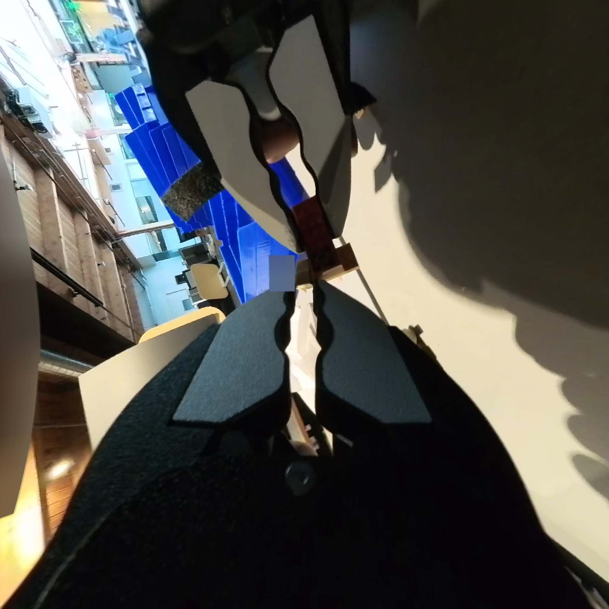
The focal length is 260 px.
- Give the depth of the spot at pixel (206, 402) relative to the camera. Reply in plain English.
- Estimated at 6.7 cm.
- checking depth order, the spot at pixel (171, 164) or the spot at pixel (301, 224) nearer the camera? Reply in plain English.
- The spot at pixel (301, 224) sits closer.
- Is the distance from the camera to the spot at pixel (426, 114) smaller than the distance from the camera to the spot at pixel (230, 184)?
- No.
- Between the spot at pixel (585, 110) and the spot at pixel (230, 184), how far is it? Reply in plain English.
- I get 15.4 cm.
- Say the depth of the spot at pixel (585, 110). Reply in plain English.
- The spot at pixel (585, 110) sits about 10.2 cm away.
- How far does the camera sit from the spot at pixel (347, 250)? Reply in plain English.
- 13.8 cm, roughly.
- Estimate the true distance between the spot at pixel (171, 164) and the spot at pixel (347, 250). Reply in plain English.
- Around 64.2 cm.
